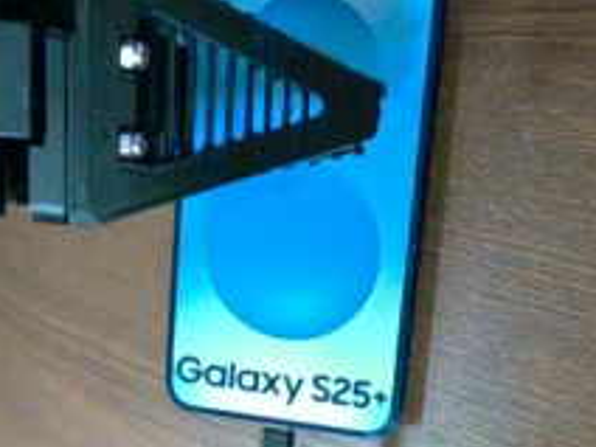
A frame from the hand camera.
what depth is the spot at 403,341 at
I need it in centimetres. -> Close to 27.5 cm.
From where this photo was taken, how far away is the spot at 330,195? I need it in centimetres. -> Roughly 28.3 cm from the viewpoint.
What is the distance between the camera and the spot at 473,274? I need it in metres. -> The camera is 0.260 m from the spot at 473,274.
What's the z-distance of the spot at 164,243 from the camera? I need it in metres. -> Roughly 0.408 m.
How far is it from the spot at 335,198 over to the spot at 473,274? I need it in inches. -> Approximately 2.0 in.
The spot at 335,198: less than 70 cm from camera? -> yes
